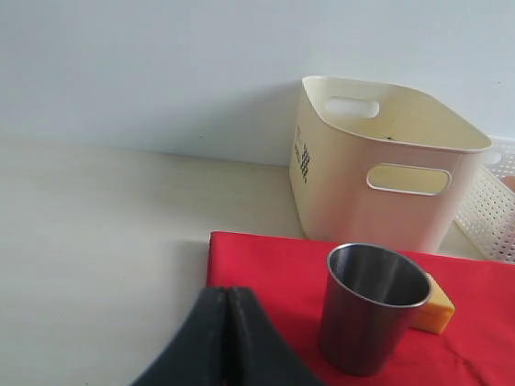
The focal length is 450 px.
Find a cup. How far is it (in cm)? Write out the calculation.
Position in the image: (377, 288)
Edges: (325, 355), (395, 252)
Apparent size = sqrt((395 - 325)**2 + (355 - 252)**2) = 125 px
Actual size ~ 9.8 cm
Distance = focal length * actual size / apparent size = 450 * 9.8 / 125 = 35.3 cm
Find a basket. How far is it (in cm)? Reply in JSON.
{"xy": [386, 160], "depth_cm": 44.0}
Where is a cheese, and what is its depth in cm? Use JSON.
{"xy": [432, 318], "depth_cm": 39.0}
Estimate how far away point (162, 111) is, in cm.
66.4
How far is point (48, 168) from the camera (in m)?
0.620
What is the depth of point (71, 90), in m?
0.652
